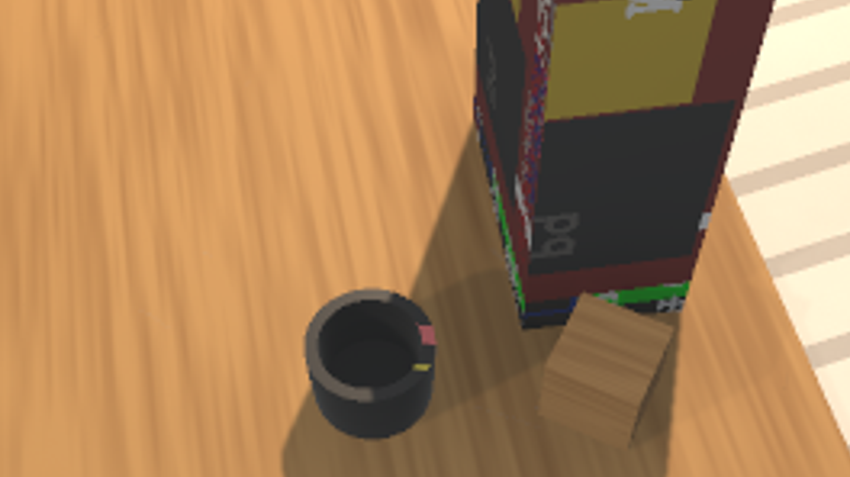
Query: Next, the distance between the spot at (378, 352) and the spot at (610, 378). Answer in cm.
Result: 5.9 centimeters
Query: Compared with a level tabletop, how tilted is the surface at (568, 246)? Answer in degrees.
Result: 90°
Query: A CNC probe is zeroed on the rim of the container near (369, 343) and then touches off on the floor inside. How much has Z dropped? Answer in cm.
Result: 1.7 centimeters
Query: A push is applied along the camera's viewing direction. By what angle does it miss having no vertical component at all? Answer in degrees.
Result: 53°
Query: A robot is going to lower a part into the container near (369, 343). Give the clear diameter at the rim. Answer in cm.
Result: 2.4 centimeters
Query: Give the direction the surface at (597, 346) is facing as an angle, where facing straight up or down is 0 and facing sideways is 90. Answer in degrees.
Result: 0°
